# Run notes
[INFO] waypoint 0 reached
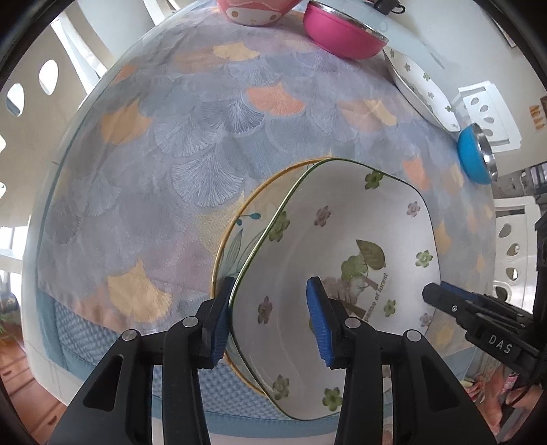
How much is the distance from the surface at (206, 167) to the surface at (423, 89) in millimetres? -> 377
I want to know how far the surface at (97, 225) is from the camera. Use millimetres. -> 108
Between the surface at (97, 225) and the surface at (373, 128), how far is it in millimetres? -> 249
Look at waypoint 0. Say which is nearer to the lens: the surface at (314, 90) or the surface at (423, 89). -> surface at (314, 90)
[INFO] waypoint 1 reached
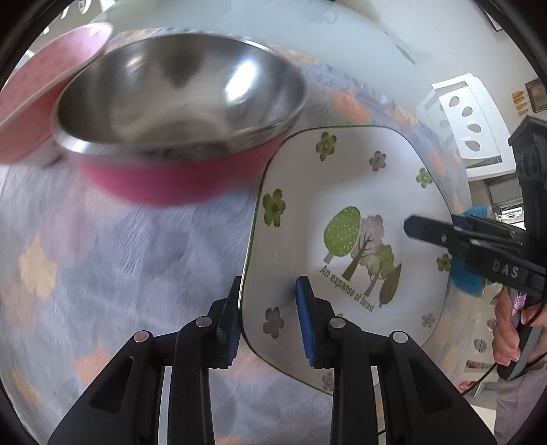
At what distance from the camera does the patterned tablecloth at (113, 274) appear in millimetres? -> 89
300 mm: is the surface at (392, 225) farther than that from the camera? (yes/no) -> no
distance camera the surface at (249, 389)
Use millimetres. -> 99
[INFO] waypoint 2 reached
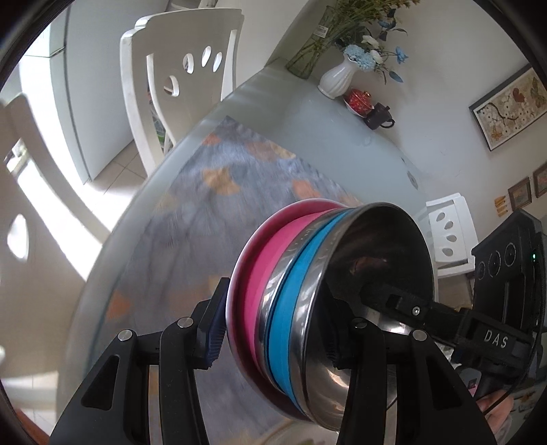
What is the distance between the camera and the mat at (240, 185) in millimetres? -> 261
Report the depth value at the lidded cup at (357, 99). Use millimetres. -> 523
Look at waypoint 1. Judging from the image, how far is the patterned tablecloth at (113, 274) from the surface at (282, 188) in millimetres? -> 105
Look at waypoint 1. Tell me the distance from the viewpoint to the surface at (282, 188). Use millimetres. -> 110
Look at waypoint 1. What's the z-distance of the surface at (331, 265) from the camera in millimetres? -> 120
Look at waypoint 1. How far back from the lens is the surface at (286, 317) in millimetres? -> 103
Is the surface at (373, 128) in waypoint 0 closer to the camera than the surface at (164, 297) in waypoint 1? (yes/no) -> no
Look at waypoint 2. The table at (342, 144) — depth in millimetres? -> 439
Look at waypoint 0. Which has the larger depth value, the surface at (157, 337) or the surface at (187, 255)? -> surface at (187, 255)
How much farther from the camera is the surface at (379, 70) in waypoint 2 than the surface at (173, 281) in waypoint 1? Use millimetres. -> 348
